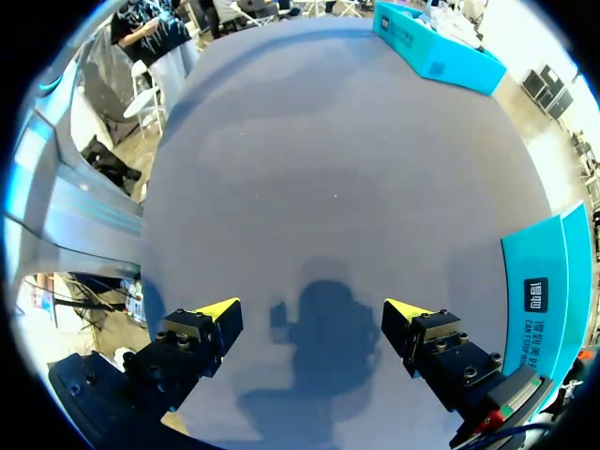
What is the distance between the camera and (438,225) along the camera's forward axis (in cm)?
24.2

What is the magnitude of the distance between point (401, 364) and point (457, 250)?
0.179m

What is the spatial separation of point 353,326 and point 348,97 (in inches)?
15.00

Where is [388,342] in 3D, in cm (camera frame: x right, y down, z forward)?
(9.7, 14.5, 21.2)

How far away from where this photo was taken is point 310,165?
0.902 ft

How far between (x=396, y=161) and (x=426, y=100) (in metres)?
0.206

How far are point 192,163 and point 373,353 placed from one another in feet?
1.367

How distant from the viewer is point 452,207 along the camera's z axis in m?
0.246

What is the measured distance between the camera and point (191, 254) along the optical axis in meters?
0.256

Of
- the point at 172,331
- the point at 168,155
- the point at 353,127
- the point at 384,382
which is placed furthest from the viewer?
the point at 168,155

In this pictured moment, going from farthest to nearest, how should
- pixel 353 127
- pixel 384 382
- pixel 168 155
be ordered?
1. pixel 168 155
2. pixel 353 127
3. pixel 384 382

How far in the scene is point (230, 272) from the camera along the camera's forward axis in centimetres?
24.7

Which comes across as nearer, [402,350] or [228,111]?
[402,350]

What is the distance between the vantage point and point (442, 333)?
59 millimetres

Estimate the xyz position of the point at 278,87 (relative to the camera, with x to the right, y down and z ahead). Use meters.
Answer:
(-0.071, -0.295, 0.326)

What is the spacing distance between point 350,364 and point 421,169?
29.8cm

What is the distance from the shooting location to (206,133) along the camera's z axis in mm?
310

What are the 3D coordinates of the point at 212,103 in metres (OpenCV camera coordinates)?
(-0.227, -0.286, 0.334)

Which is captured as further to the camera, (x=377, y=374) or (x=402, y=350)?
(x=377, y=374)

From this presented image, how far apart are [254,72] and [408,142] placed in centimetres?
39.1

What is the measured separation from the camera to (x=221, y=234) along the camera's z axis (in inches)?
10.22

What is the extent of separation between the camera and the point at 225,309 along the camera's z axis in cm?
8.9
